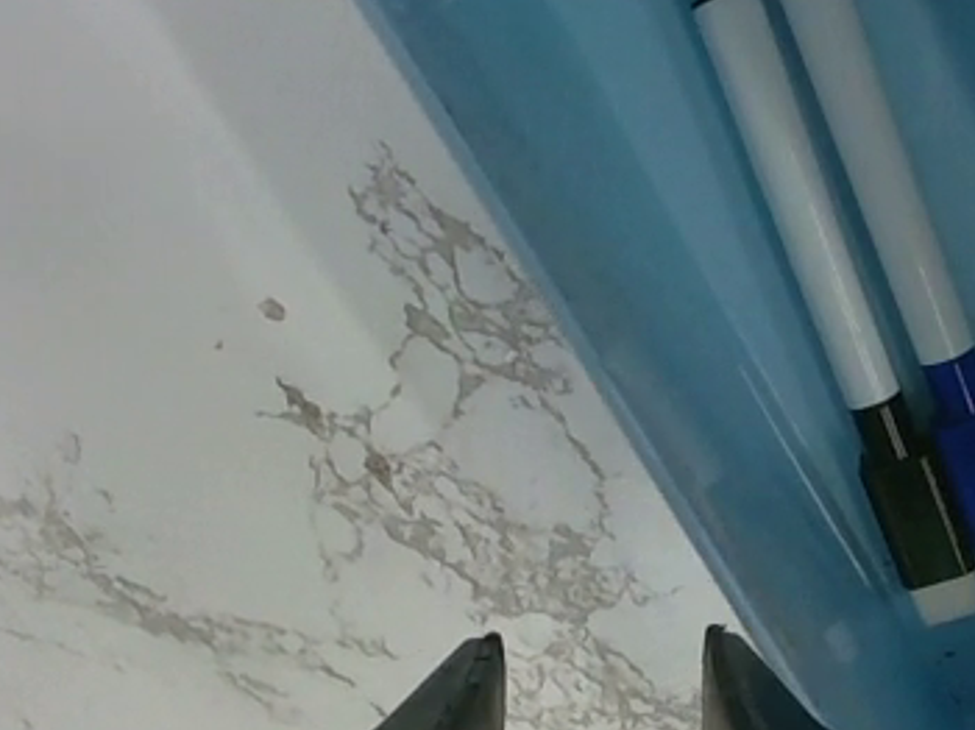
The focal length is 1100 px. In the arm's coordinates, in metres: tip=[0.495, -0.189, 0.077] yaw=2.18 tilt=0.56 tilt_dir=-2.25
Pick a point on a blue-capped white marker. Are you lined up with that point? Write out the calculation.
Blue-capped white marker: pixel (890, 213)
Going straight down, the gripper lands at: (658, 513)
Error right in the picture ≈ 0.038 m
Error up in the picture ≈ 0.054 m
Picture right, in the arm's axes = (cos(yaw), sin(yaw)) = (cos(2.18), sin(2.18)) = (-0.572, 0.820)
Picture up, in the arm's axes = (-sin(yaw), cos(yaw)) = (-0.820, -0.572)
Move = error right × picture right + error up × picture up = 0.038 × (-0.572, 0.820) + 0.054 × (-0.820, -0.572) = (-0.066, 0.000) m
New position = tip + move = (0.495, -0.189) + (-0.066, 0.000) = (0.429, -0.189) m
Length of the move = √((-0.066)² + 0.000²) = 0.066 m
Lined up (within 0.02 m)? 0.066 ≥ 0.02, so no
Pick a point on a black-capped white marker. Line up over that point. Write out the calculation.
Black-capped white marker: pixel (806, 238)
Going straight down, the gripper lands at: (658, 513)
Error right in the picture ≈ 0.025 m
Error up in the picture ≈ 0.051 m
Picture right, in the arm's axes = (cos(yaw), sin(yaw)) = (cos(2.18), sin(2.18)) = (-0.572, 0.820)
Picture up, in the arm's axes = (-sin(yaw), cos(yaw)) = (-0.820, -0.572)
Move = error right × picture right + error up × picture up = 0.025 × (-0.572, 0.820) + 0.051 × (-0.820, -0.572) = (-0.056, -0.009) m
New position = tip + move = (0.495, -0.189) + (-0.056, -0.009) = (0.439, -0.198) m
Length of the move = √((-0.056)² + (-0.009)²) = 0.057 m
Lined up before moving (within 0.02 m)? 0.057 ≥ 0.02, so no
